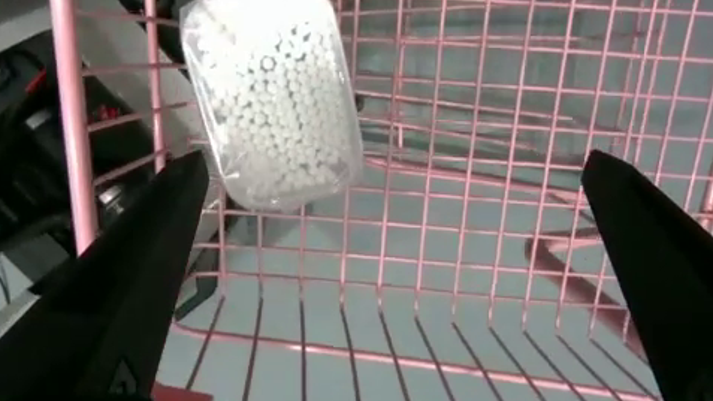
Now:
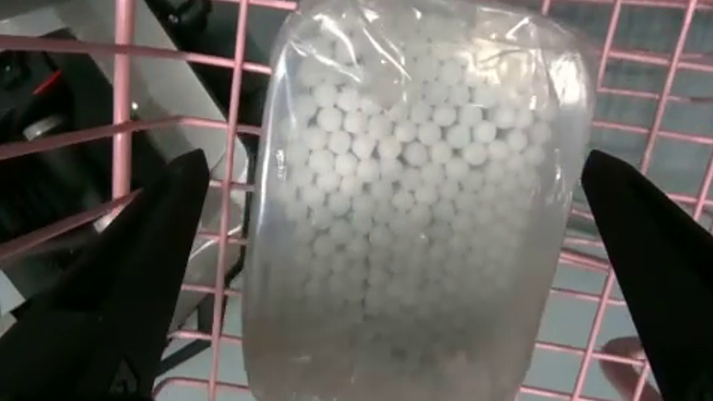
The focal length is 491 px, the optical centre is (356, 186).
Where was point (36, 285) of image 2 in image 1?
[41, 268]
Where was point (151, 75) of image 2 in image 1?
[129, 64]
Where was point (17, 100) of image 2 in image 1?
[9, 100]
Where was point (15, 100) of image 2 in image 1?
[7, 100]
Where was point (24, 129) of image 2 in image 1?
[21, 124]
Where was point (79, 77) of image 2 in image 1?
hidden
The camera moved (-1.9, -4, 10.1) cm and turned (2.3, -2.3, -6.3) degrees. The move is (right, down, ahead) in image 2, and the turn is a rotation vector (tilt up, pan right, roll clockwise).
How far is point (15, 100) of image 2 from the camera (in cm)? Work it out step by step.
Match in image 1: (7, 100)
Lens distortion: small
Corrected for the turn = (7, 100) rotated by (-2.3, 2.3, 6.3) degrees = (48, 87)
Disparity in x = 48 - 15 = 33 px
Pixels from centre = 48 - 356 = -308 px
Depth = (focal length * move right - pixels from centre * move ahead) / disparity = (491 * (-1.9) - (-308) * 10.1) / 33 = (-932.9 - (-3110.8)) / 33 = 2177.9 / 33 = 66.0 cm
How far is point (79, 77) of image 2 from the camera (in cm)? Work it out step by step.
Match in image 1: hidden, so can't triangulate
Depth ≈ 62.6 cm
